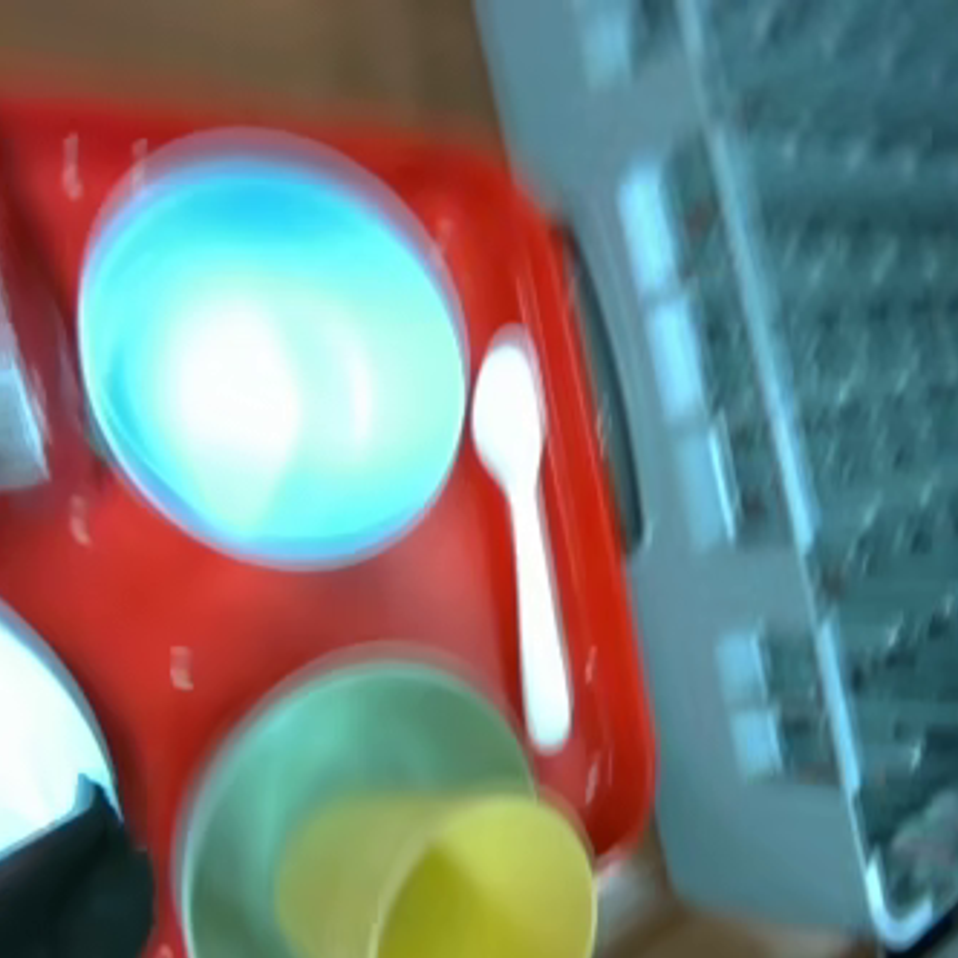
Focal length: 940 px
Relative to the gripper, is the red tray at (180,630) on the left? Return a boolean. True
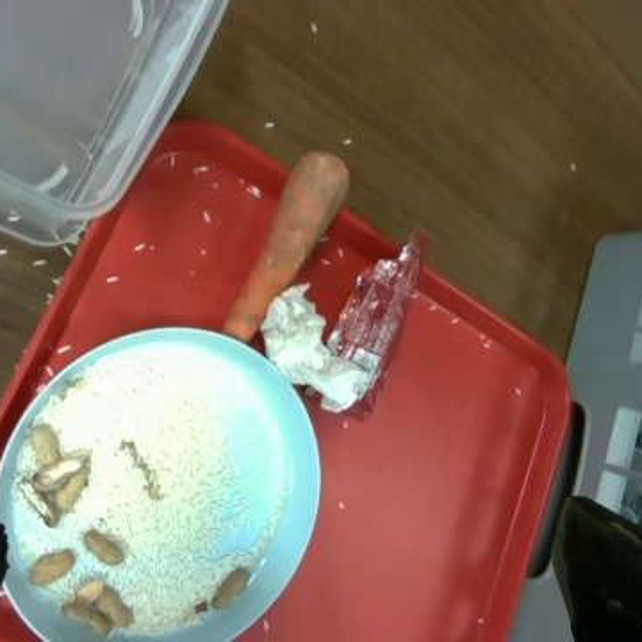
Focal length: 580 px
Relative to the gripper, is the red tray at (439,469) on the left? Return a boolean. False
